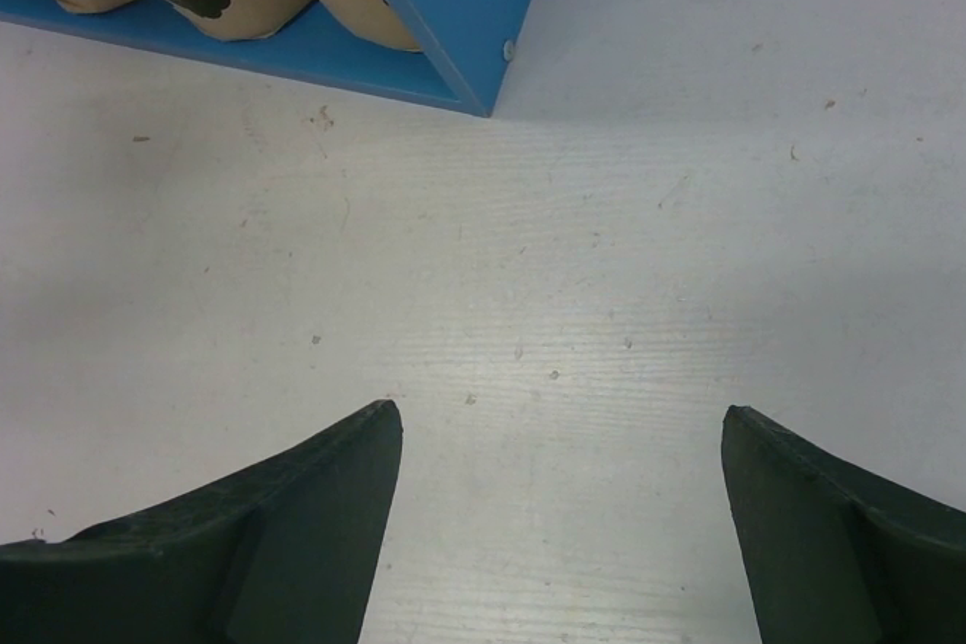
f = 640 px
Question: lateral offset of the tan roll located at 235,22 from the gripper fingers?
Answer: Left: 17.9 centimeters

Question: please estimate depth for the tan roll located at 235,22
Answer: About 33.9 centimeters

